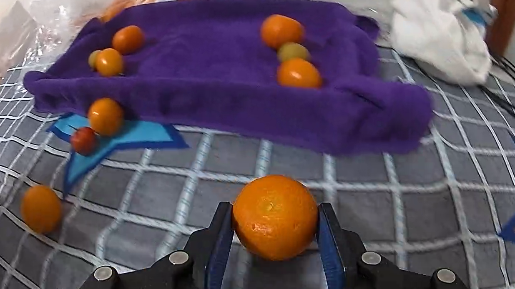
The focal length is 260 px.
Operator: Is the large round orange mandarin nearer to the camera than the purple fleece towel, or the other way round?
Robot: large round orange mandarin
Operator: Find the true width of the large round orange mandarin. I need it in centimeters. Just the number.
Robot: 3.6
